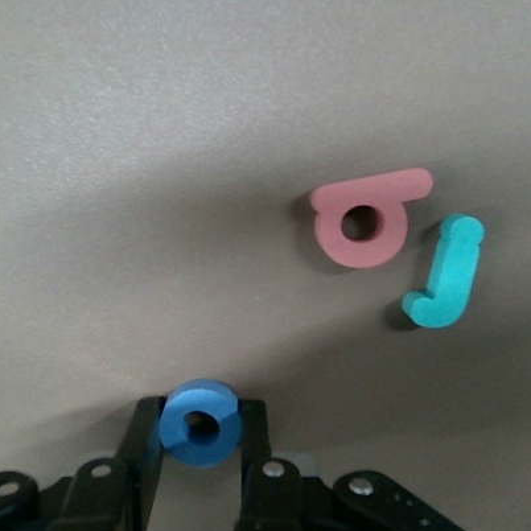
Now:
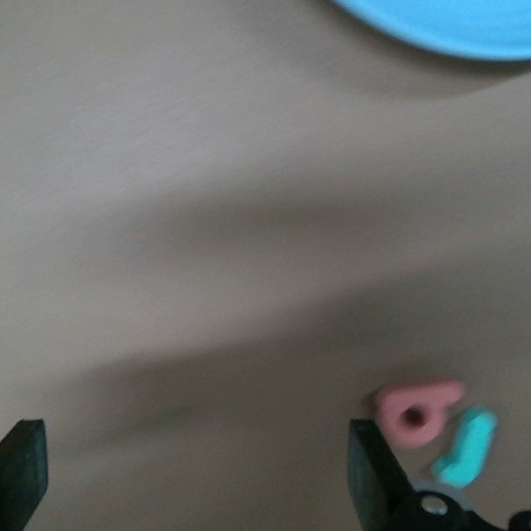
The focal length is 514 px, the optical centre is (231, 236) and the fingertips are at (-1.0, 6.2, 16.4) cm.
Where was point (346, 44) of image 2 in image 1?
out of view
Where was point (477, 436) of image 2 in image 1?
[458, 252]
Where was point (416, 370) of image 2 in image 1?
[367, 154]
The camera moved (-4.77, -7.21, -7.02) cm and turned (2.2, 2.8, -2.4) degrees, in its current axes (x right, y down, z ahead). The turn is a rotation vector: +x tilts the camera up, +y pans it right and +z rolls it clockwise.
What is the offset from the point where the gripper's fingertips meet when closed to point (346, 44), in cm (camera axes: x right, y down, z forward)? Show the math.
Same point in image 1: out of view, so can't triangulate
Depth: about 20.3 cm
Right of the camera = (x - centre x) * depth / focal length = (346 - 231) * 20.3 / 514 = 4.5 cm
Down from the camera = (y - centre y) * depth / focal length = (44 - 236) * 20.3 / 514 = -7.6 cm
Offset = (right, down, depth) - fingertips = (4.5, -7.6, 20.3) - (-1.0, 6.2, 16.4) = (5.5, -13.8, 3.9) cm
Would closing now pinch that exact spot? no
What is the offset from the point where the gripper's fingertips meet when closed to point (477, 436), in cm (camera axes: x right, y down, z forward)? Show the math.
Same point in image 1: (458, 252)
Lens distortion: small
With the camera's turn undone = (458, 252) rotated by (-2.2, -2.8, 2.4) degrees = (428, 280)
Disparity in y = 280 - 436 = -156 px
Pixels from centre = 280 - 236 = 44 px
Depth = (focal length * move down - pixels from centre * move ahead) / disparity = (514 * (-7.21) - 44 * (-7.02)) / (-156) = (-3705.94 - (-308.88)) / (-156) = -3397.06 / (-156) = 21.8 cm
Right of the camera: about 10.6 cm
Down from the camera: about 8.6 cm
Offset = (right, down, depth) - fingertips = (10.6, 8.6, 21.8) - (-1.0, 6.2, 16.4) = (11.6, 2.4, 5.4) cm
Would closing now pinch that exact spot? no
